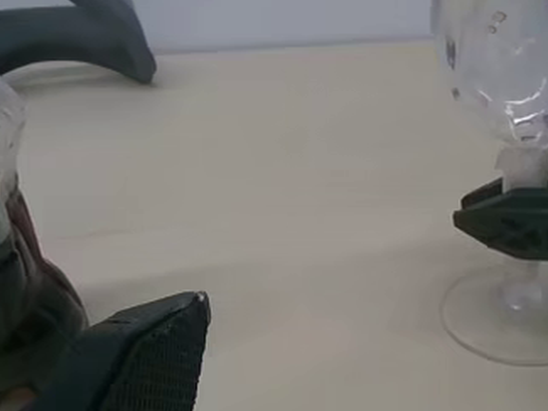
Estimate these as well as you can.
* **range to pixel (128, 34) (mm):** 608
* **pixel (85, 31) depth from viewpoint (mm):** 619
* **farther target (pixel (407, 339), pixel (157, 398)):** pixel (407, 339)
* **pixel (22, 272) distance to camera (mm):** 246
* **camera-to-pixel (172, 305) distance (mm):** 94
